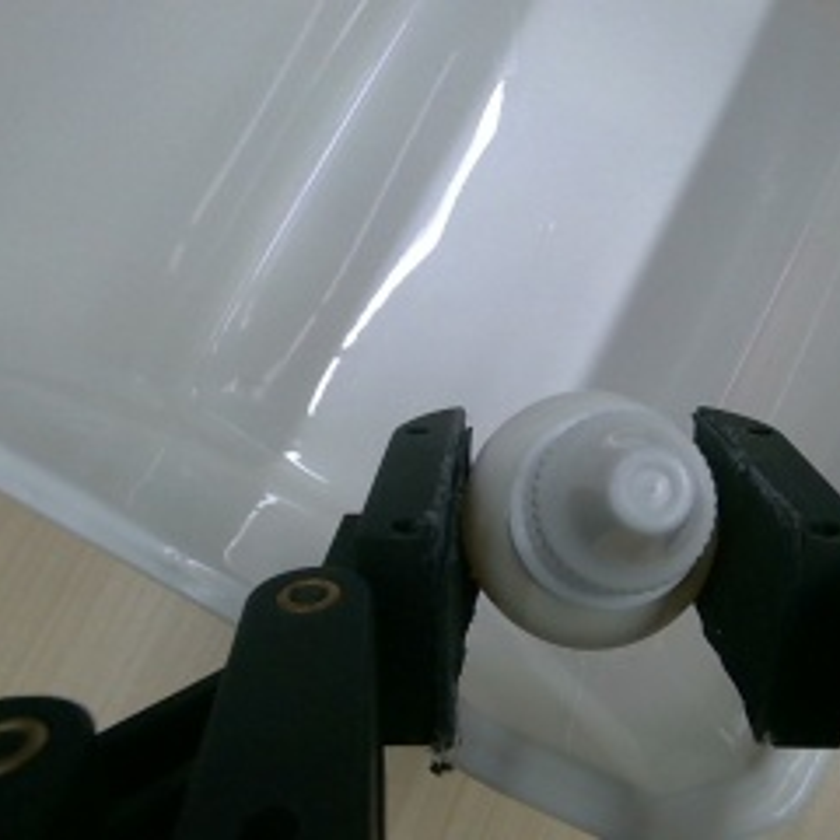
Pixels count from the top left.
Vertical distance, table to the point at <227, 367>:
0.000m
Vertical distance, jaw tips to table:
0.121m
